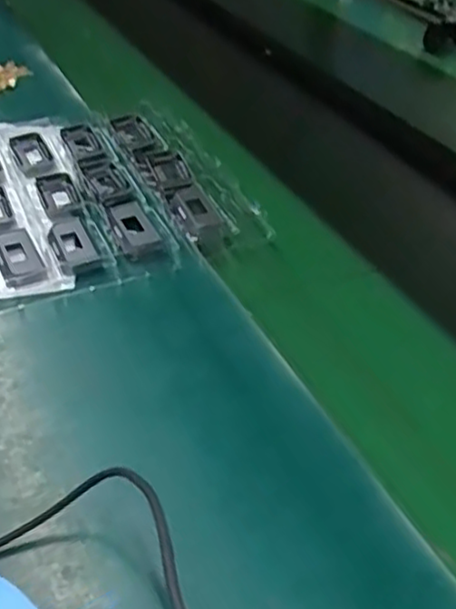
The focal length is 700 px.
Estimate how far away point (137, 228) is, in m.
0.64
